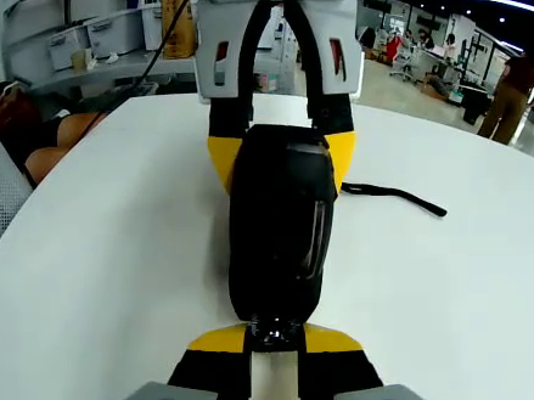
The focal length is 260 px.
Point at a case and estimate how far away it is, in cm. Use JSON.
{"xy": [280, 220], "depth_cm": 10.0}
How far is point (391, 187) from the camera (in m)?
0.24
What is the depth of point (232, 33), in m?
0.12
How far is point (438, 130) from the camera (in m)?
0.39
